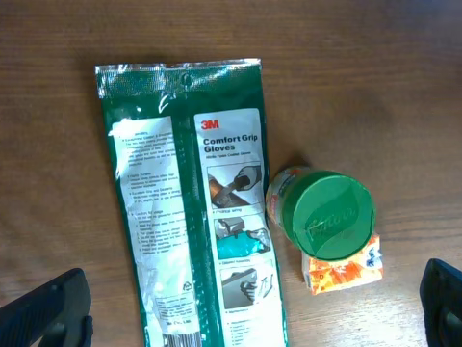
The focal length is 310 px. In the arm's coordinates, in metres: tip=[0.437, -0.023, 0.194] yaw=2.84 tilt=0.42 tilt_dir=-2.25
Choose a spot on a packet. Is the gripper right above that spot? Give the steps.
Packet: pixel (184, 110)
Spot straight below the gripper: (212, 197)
Gap right in the picture ~ -0.025 m
Gap up in the picture ~ 0.076 m
Picture right, in the arm's axes = (cos(yaw), sin(yaw)) = (cos(2.84), sin(2.84)) = (-0.955, 0.297)
Picture up, in the arm's axes = (-sin(yaw), cos(yaw)) = (-0.297, -0.955)
Move = gap right * picture right + gap up * picture up = -0.025 * (-0.955, 0.297) + 0.076 * (-0.297, -0.955) = (0.001, -0.080) m
New position = tip + move = (0.437, -0.023) + (0.001, -0.080) = (0.438, -0.103) m
Length of the move = sqrt(0.001**2 + (-0.080)**2) = 0.080 m
Lined up (within 0.02 m)? 0.080 >= 0.02, so no
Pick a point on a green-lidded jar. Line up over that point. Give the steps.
Green-lidded jar: pixel (320, 206)
Spot straight below the gripper: (212, 197)
Gap right in the picture ~ 0.075 m
Gap up in the picture ~ 0.002 m
Picture right, in the arm's axes = (cos(yaw), sin(yaw)) = (cos(2.84), sin(2.84)) = (-0.955, 0.297)
Picture up, in the arm's axes = (-sin(yaw), cos(yaw)) = (-0.297, -0.955)
Move = gap right * picture right + gap up * picture up = 0.075 * (-0.955, 0.297) + 0.002 * (-0.297, -0.955) = (-0.072, 0.020) m
New position = tip + move = (0.437, -0.023) + (-0.072, 0.020) = (0.365, -0.003) m
Length of the move = sqrt((-0.072)**2 + 0.020**2) = 0.075 m
Lined up before moving (within 0.02 m)? 0.075 >= 0.02, so no
